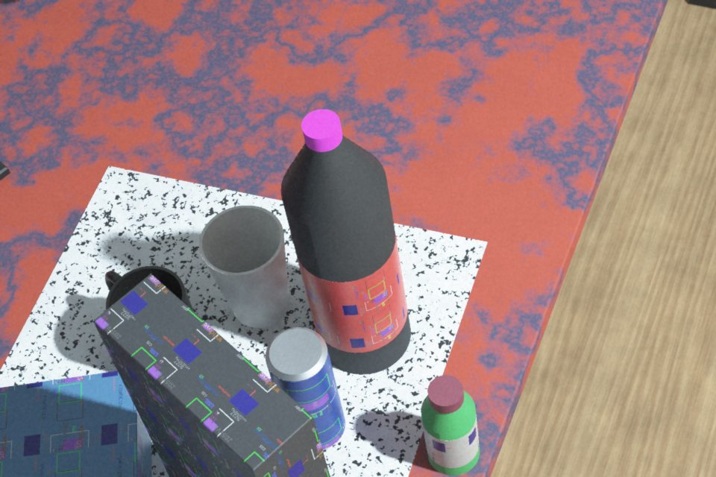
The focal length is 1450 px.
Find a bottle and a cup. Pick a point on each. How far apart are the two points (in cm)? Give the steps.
Bottle: pixel (347, 247), depth: about 118.9 cm
Cup: pixel (245, 251), depth: about 139.2 cm
Gap across the image: about 9.9 cm
Depth gap = 139.2 - 118.9 = 20.3 cm
Distance = sqrt(gap across the image^2 + depth gap^2) = sqrt(9.9^2 + 20.3^2) = 22.6 cm
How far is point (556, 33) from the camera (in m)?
1.578
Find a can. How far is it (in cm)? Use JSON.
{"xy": [308, 378], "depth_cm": 120.8}
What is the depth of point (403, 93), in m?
1.553
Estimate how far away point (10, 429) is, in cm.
129.7
